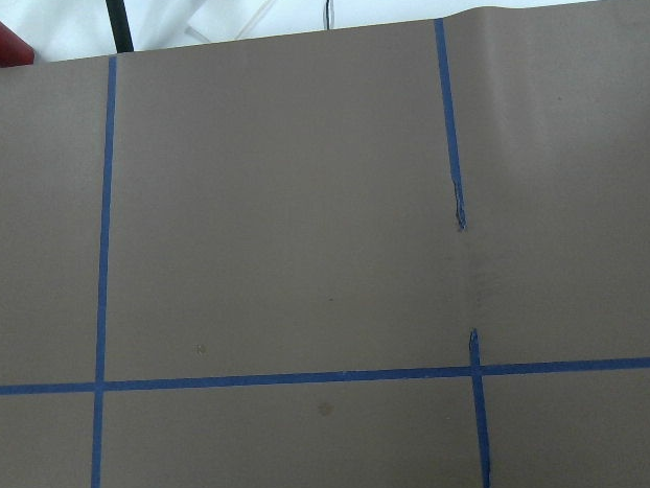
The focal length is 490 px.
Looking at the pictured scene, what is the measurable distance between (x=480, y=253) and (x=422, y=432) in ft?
0.627

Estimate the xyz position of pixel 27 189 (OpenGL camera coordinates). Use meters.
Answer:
(-0.356, 0.065, -0.582)

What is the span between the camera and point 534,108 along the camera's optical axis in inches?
20.87

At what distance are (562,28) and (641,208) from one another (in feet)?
0.714

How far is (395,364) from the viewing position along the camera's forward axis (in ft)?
1.635

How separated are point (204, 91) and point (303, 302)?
0.278m

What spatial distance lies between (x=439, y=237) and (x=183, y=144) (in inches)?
12.26

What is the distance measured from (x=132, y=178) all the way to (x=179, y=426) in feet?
0.934

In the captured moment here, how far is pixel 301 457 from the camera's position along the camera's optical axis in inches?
19.36

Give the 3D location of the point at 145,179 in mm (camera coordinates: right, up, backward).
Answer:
(-208, 75, -567)

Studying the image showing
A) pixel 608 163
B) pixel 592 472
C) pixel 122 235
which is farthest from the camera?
pixel 122 235

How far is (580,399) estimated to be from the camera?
47.3 centimetres

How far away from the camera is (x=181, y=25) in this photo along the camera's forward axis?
2.261ft

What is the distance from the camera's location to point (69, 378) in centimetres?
53.4

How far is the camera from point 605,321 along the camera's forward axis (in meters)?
0.483

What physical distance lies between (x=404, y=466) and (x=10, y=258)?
498 mm

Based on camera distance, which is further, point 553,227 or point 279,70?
point 279,70

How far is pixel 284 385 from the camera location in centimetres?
50.6

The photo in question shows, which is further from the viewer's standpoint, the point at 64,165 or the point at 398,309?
the point at 64,165

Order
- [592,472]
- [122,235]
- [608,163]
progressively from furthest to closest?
[122,235]
[608,163]
[592,472]

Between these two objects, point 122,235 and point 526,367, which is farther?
point 122,235

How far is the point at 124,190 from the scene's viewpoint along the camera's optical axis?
56.7 centimetres

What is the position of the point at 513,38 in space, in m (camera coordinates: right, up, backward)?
(0.213, 0.232, -0.548)
